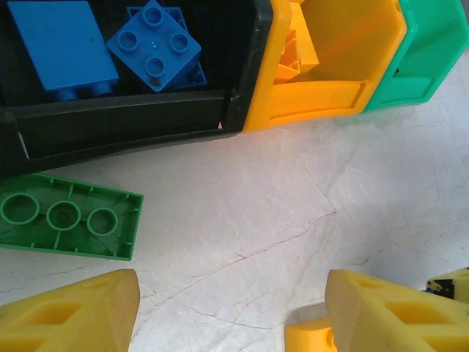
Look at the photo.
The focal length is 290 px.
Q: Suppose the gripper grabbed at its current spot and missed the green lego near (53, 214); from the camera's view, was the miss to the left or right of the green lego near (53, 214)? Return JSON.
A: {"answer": "right"}
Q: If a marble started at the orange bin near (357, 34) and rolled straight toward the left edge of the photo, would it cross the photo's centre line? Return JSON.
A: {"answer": "yes"}
